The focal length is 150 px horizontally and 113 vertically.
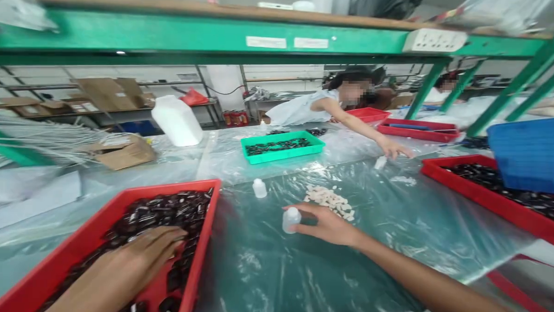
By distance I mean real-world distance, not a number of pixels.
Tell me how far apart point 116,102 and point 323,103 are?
8.516 ft

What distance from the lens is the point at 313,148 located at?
2.159 ft

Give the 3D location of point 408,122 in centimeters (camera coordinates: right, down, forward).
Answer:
(88.4, -29.7, 89.9)

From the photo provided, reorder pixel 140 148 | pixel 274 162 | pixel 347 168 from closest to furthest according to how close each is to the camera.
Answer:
pixel 347 168, pixel 274 162, pixel 140 148

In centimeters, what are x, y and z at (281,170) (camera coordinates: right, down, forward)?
(1.9, 7.5, 57.4)

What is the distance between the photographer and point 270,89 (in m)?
2.626

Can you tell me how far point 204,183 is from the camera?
1.506ft

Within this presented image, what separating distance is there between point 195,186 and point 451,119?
1.443 meters

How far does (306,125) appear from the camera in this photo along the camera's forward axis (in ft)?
3.490

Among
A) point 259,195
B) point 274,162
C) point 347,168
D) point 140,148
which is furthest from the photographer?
point 140,148

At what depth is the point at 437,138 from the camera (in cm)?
70.7

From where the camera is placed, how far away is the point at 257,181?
42.3cm

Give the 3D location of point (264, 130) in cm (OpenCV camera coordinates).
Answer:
(-8.3, -23.3, 99.8)

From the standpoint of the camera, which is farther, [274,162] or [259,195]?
[274,162]

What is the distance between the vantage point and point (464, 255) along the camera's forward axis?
0.253 m

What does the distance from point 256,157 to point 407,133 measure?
0.886 metres

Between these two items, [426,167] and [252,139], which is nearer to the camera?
[426,167]

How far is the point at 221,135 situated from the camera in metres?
0.958

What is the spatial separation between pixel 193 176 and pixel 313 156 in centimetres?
49.4

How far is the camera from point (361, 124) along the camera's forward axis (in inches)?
25.12

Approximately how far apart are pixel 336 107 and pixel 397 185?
1.782 feet

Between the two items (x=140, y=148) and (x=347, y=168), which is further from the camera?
(x=140, y=148)

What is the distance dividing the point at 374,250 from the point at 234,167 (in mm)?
534
